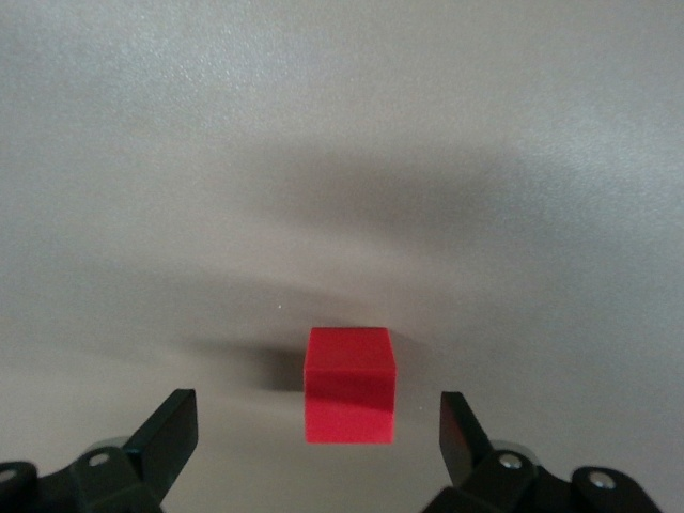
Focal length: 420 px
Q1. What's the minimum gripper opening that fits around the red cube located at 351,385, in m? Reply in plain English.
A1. To fit around the red cube located at 351,385, the fingers should spread 0.033 m.

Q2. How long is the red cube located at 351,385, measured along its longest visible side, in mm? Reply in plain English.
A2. At its longest, the red cube located at 351,385 measures roughly 46 mm.

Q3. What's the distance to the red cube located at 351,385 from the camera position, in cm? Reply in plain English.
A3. The red cube located at 351,385 appears at a camera distance of 14.8 cm.

